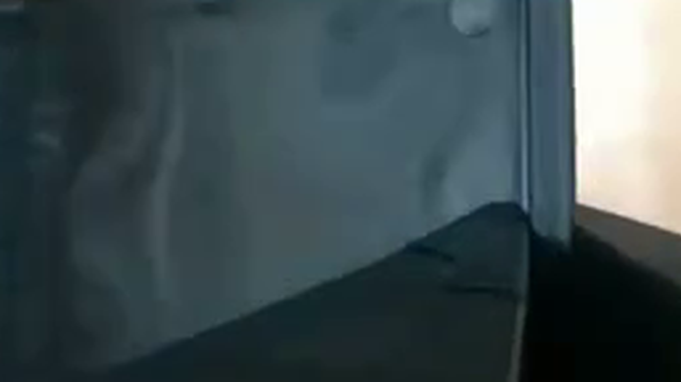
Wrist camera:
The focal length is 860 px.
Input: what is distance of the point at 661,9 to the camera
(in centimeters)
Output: 25.9 cm
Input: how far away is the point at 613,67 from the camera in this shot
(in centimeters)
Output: 26.1 cm
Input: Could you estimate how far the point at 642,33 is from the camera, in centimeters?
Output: 26.0 cm
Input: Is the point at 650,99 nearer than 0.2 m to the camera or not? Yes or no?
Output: no
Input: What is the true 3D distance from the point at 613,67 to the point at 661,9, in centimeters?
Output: 2.4 cm
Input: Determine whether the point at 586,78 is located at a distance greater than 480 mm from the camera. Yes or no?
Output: no
